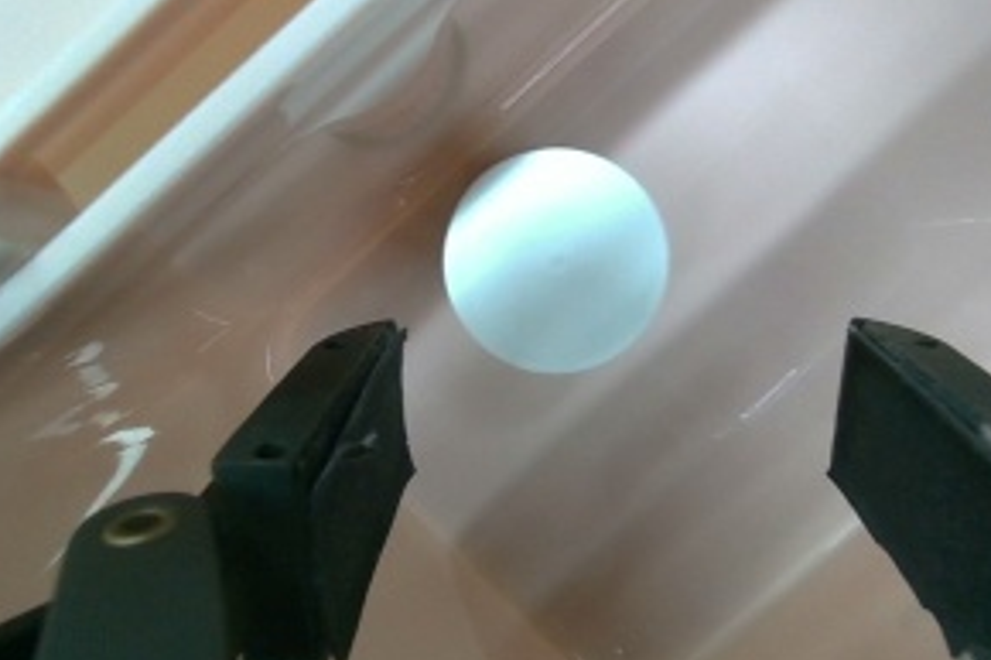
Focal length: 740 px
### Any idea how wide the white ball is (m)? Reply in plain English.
The width of the white ball is 0.040 m.

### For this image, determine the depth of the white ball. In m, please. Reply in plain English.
In this image, the depth of the white ball is roughly 0.132 m.

